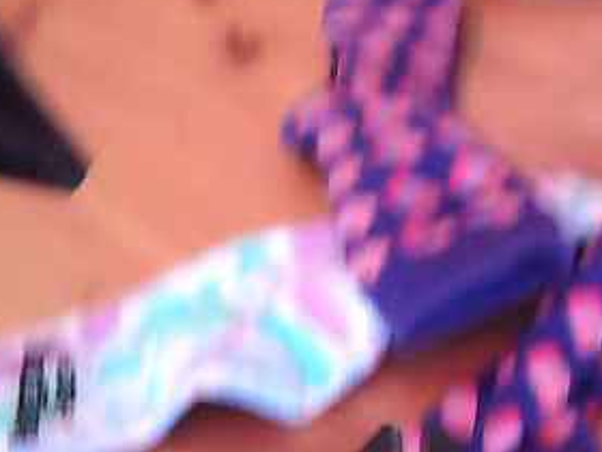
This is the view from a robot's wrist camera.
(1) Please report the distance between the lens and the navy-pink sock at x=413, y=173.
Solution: 40.3cm
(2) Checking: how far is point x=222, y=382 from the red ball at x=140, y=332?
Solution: I don't see any red ball in this image.
